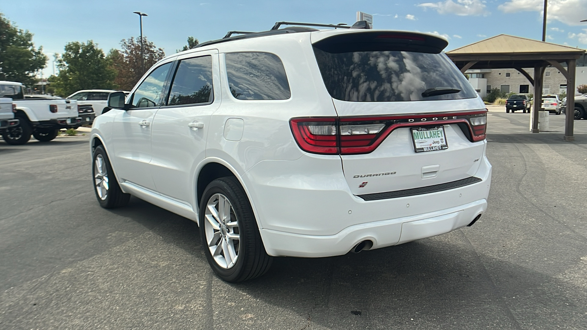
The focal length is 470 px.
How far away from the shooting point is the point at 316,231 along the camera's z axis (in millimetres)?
2939

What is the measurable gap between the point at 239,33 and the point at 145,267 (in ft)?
7.89

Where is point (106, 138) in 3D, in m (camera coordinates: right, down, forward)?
(-2.21, -0.31, 5.59)

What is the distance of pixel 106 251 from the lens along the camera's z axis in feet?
14.4

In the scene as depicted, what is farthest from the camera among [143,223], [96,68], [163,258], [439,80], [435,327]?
[96,68]

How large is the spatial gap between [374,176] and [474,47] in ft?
51.3

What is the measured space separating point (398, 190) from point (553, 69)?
7741cm

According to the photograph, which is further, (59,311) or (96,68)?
(96,68)

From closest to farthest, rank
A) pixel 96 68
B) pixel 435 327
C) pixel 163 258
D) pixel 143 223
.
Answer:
pixel 435 327, pixel 163 258, pixel 143 223, pixel 96 68

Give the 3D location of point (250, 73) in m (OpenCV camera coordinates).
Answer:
(-0.32, -0.68, 3.52)

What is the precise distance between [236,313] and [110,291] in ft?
3.45

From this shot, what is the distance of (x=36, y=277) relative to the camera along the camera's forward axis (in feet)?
12.5

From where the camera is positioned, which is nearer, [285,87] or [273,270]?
[285,87]

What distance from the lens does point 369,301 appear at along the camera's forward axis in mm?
3295

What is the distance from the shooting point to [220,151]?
3465 mm

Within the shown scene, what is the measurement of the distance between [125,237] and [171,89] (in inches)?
63.1

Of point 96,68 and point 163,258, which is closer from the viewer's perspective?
point 163,258

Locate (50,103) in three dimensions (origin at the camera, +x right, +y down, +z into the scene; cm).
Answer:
(-782, -198, 1520)

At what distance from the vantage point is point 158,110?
14.6 feet

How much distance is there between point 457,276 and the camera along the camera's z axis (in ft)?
12.3

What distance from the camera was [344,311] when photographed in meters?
3.15

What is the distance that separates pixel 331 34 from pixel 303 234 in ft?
4.38

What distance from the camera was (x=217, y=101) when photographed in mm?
3713
